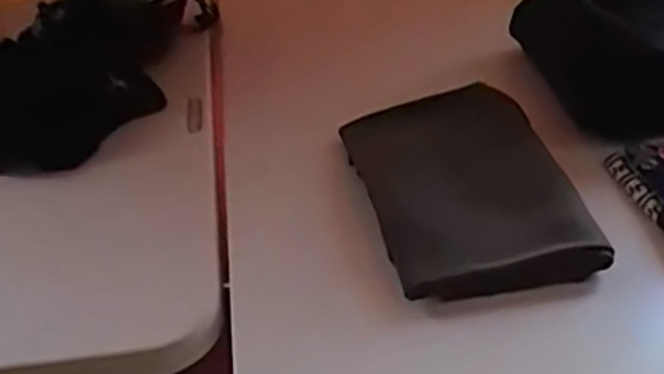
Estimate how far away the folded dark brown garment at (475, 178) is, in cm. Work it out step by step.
Edge pixels: (441, 92), (523, 290)
Actual size ≈ 23.8 cm
Apparent size = √((523 − 441)² + (290 − 92)²) = 214 px
Focal length ≈ 810 px
Depth = focal length × actual size ÷ apparent size = 810 × 23.8 ÷ 214 = 90.1 cm
